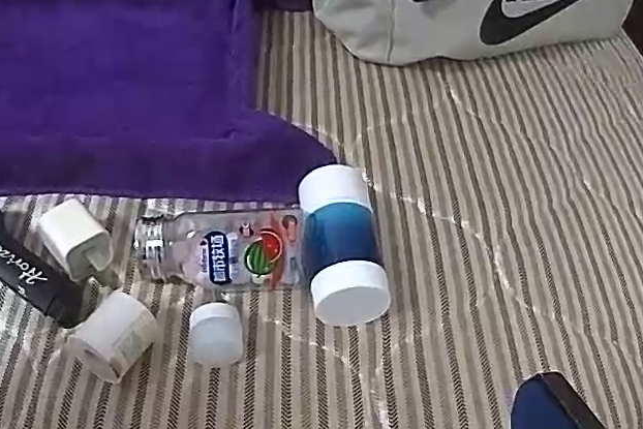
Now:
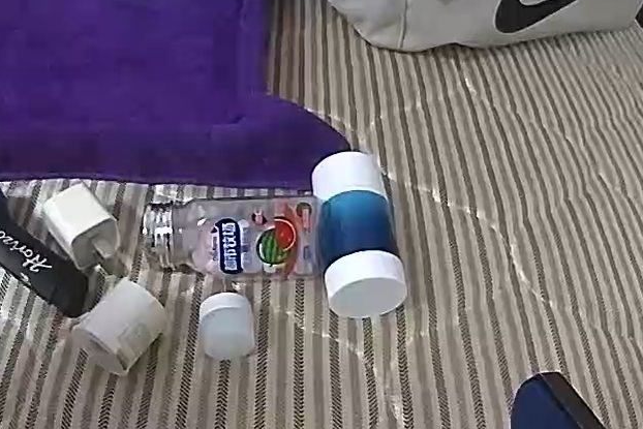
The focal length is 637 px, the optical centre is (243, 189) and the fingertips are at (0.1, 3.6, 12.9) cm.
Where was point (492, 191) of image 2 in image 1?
[477, 201]
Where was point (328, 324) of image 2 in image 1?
[314, 332]
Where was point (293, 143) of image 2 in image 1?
[280, 156]
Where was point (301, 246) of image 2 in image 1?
[288, 257]
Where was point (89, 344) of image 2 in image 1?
[83, 353]
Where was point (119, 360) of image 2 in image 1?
[112, 368]
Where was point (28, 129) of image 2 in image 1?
[24, 144]
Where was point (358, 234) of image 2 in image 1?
[343, 245]
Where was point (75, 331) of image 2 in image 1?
[71, 341]
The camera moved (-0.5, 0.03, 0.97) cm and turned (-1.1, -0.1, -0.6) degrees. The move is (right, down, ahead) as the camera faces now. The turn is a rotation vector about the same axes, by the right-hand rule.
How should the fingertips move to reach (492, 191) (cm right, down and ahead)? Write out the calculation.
Same point in image 1: (477, 201)
Lens distortion: too large to triangulate
Depth by eye ≈ 33.9 cm
Right of the camera ≈ 14.0 cm
Down from the camera ≈ 0.1 cm
Offset = (right, down, depth) - fingertips = (14.0, 0.1, 33.9) - (0.1, 3.6, 12.9) = (13.9, -3.5, 21.0) cm
Would the fingertips close on that exact spot? no
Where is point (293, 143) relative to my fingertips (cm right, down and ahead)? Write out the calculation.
Same point in image 1: (280, 156)
Lens distortion: small
Corrected for the turn = (280, 156) rotated by (1.1, 0.1, 0.6) degrees = (282, 144)
Disparity in x = 282 - 293 = -11 px
Pixels from centre = 282 - 243 = 39 px
Depth = (focal length * move right - pixels from centre * move ahead) / disparity = (637 * (-0.5) - 39 * 0.97) / (-11) = (-318.5 - 37.83) / (-11) = -356.33 / (-11) = 32.4 cm
Right of the camera = (x - centre x) * depth / focal length = (293 - 243) * 32.4 / 637 = 2.5 cm
Down from the camera = (y - centre y) * depth / focal length = (143 - 189) * 32.4 / 637 = -2.3 cm
Offset = (right, down, depth) - fingertips = (2.5, -2.3, 32.4) - (0.1, 3.6, 12.9) = (2.4, -5.9, 19.5) cm
Would the fingertips close on that exact spot? no
